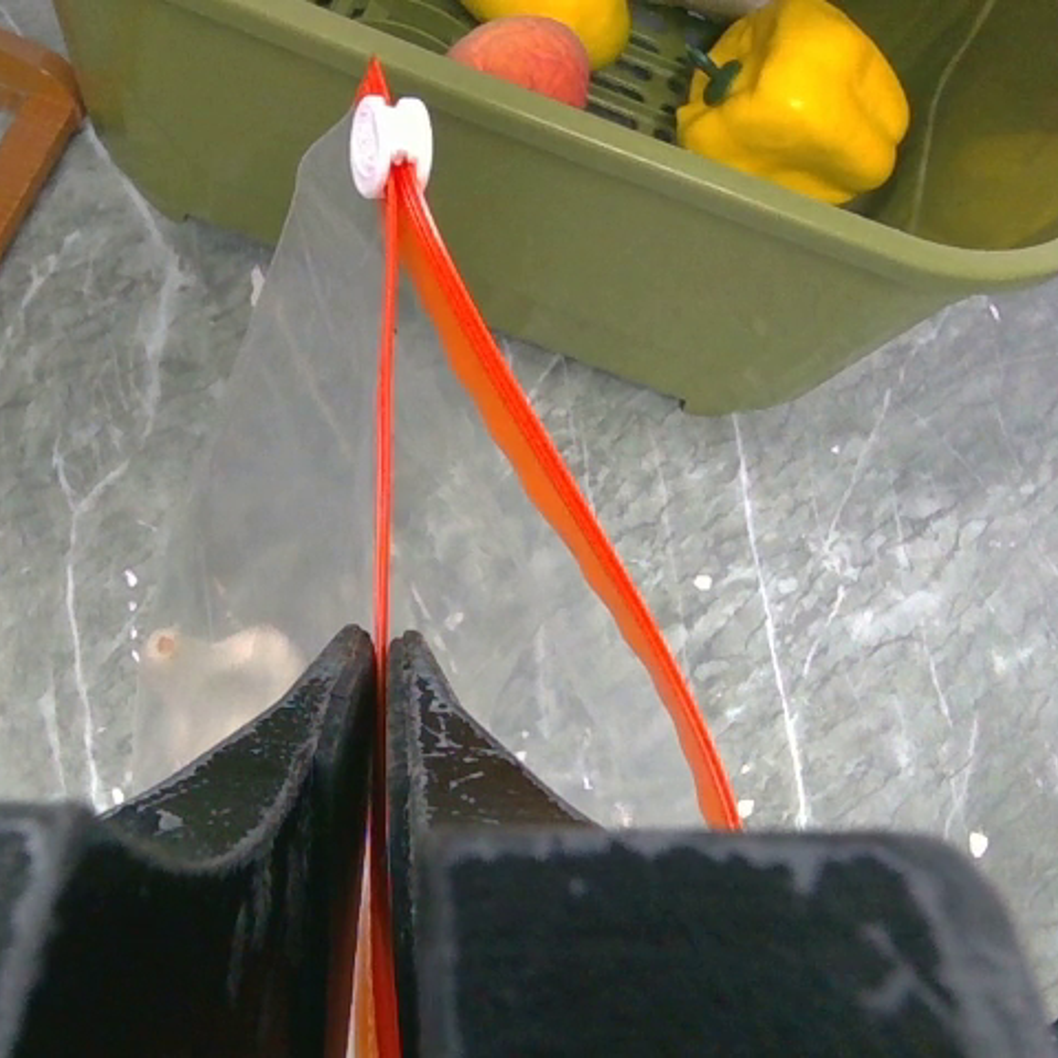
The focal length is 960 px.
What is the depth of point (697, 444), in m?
0.430
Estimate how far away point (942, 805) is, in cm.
40.2
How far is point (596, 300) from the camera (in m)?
0.348
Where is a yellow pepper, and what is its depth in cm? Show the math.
Location: (794, 111)
Endpoints: (695, 52), (905, 131)
Apparent size = √((905 - 695)² + (131 - 52)²) = 224 px
True size ≈ 9.6 cm
Depth = focal length × true size / apparent size = 960 × 9.6 / 224 = 41.1 cm
